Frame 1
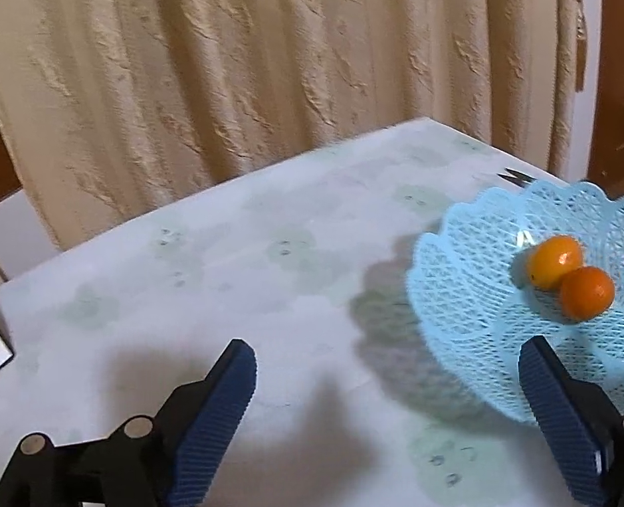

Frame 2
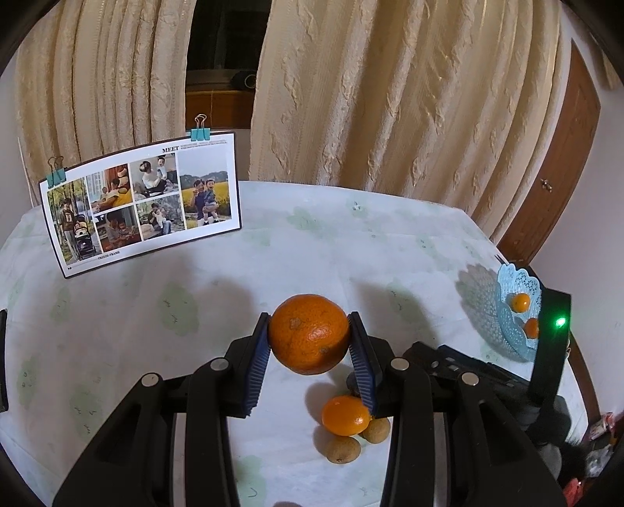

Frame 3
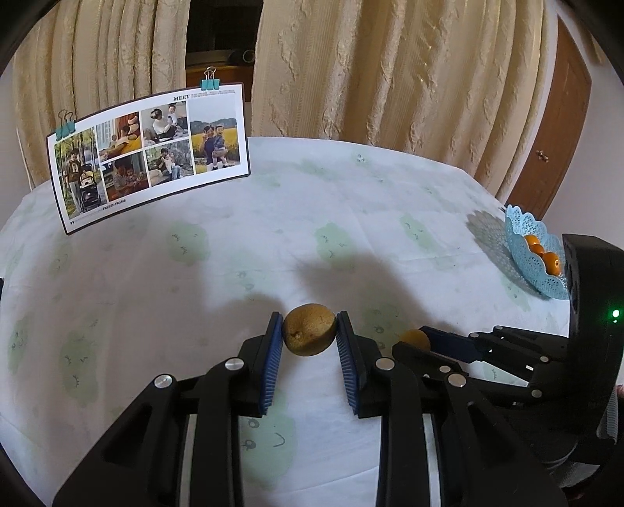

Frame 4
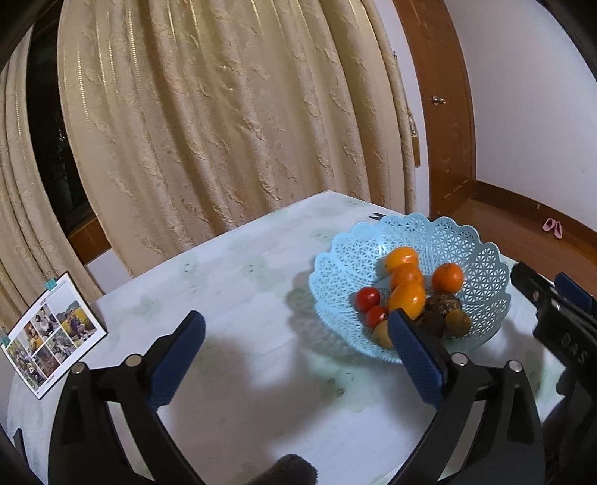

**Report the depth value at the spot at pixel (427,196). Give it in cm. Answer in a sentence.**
The camera is 132.9 centimeters from the spot at pixel (427,196).

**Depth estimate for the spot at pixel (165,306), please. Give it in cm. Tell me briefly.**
33.5 centimeters from the camera.

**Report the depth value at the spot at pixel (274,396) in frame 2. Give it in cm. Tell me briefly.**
18.7 centimeters or so.

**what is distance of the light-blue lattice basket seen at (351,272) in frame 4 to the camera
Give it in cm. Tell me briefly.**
Around 27.4 centimeters.

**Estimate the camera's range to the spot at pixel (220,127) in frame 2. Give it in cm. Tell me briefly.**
Estimated at 56.6 centimeters.

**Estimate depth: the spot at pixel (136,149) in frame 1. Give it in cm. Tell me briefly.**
54.5 centimeters or so.

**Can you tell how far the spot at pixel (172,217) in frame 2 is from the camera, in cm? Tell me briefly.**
Depth: 27.9 centimeters.

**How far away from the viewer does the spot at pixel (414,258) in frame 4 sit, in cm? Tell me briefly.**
Depth: 24.8 centimeters.

